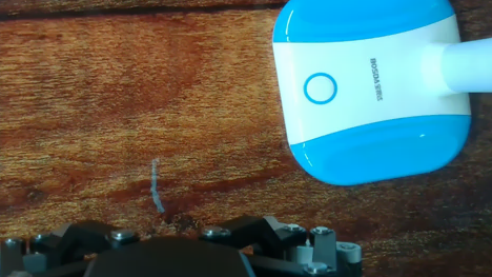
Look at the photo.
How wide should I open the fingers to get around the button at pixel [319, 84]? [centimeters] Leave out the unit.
2.7
